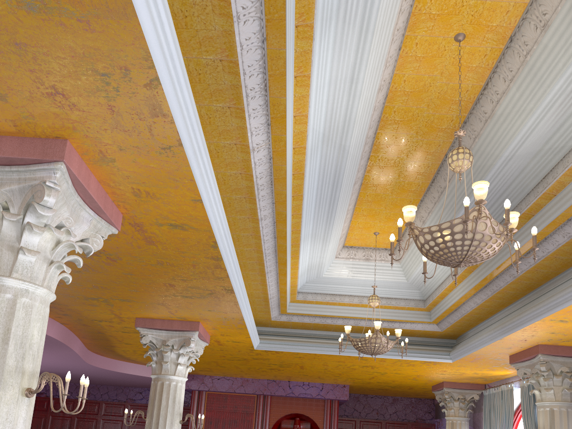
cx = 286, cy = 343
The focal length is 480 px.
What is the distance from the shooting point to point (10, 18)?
2.19 m

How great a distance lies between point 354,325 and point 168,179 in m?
6.51

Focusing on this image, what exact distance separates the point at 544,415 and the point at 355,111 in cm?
597

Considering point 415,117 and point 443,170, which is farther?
point 443,170

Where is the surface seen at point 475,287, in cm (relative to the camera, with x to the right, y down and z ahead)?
(285, -83, 720)

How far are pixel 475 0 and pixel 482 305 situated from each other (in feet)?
15.6

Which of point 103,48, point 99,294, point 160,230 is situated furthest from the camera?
point 99,294

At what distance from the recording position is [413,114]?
5.10 meters

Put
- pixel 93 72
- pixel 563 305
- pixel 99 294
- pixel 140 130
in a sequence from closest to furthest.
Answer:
pixel 93 72 < pixel 140 130 < pixel 563 305 < pixel 99 294

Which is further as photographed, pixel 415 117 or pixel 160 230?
pixel 415 117

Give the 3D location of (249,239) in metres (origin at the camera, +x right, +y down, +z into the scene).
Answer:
(-0.44, -1.25, 5.79)

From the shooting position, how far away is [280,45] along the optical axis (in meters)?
3.05

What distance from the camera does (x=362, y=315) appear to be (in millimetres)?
9259

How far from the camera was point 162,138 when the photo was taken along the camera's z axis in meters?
3.00

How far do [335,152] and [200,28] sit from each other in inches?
95.6

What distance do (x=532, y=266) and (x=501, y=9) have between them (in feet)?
10.1

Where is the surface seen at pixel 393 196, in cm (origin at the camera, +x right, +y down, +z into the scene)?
(152, -208, 677)

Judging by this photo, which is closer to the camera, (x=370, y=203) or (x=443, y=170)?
(x=443, y=170)

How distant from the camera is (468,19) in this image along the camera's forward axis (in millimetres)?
3941

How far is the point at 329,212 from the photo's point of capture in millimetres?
6348

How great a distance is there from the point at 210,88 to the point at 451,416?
1095 cm

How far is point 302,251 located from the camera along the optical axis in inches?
288

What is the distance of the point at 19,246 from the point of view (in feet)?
10.6
